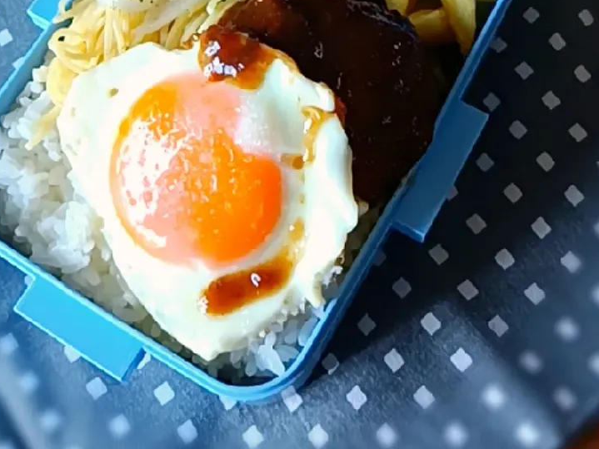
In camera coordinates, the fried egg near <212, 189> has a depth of 43.3 centimeters.
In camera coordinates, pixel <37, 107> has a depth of 47.9 centimeters.
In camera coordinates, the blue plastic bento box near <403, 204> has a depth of 46.8 centimeters.
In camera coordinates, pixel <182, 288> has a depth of 44.1 centimeters.
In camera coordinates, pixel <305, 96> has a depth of 43.6 centimeters.
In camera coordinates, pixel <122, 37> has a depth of 47.5 centimeters.
